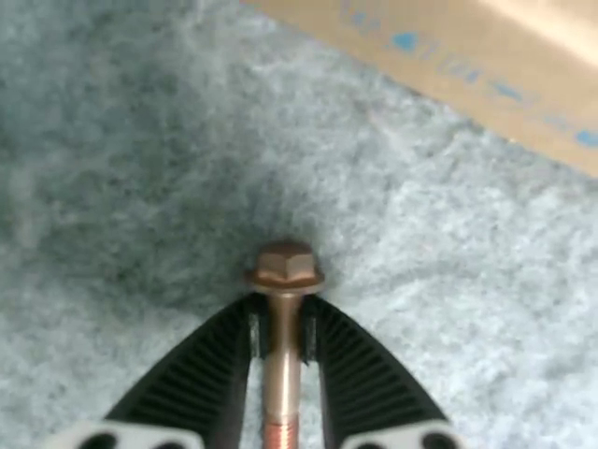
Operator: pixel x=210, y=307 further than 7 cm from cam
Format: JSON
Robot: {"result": true}
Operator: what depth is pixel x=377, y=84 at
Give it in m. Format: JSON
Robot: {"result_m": 0.108}
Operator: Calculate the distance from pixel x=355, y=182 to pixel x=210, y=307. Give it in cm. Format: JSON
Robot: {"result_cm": 5.2}
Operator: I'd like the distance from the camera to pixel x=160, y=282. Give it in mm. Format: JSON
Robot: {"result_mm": 114}
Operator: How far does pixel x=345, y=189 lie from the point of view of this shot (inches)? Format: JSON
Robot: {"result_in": 4.4}
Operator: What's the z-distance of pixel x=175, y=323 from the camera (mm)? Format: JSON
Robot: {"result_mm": 115}
